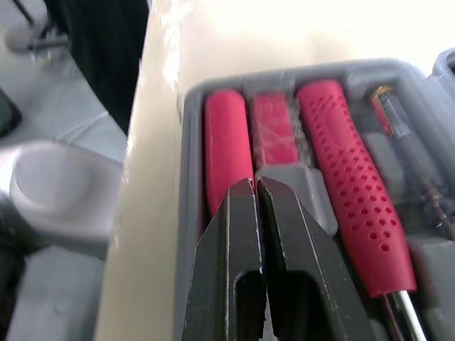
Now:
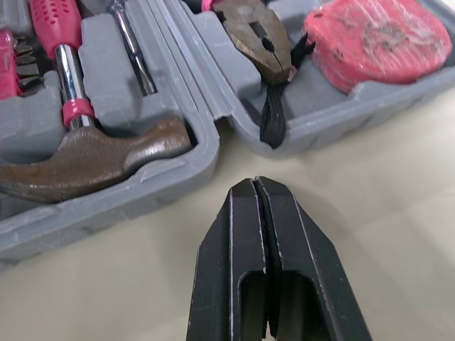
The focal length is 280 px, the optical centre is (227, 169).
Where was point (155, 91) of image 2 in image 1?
out of view
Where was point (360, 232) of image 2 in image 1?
out of view
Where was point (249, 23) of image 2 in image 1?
out of view
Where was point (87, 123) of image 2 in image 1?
out of view
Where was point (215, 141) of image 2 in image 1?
out of view
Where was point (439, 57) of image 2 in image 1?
out of view
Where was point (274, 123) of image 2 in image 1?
out of view
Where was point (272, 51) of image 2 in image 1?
out of view
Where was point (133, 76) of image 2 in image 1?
out of view
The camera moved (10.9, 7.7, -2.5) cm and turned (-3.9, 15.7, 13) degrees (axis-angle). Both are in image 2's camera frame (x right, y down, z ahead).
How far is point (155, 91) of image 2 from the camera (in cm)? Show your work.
Match in image 1: out of view, so can't triangulate
Depth by eye: about 12.2 cm
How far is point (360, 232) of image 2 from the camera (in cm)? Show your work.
Match in image 1: out of view, so can't triangulate
Depth by eye: about 10.7 cm
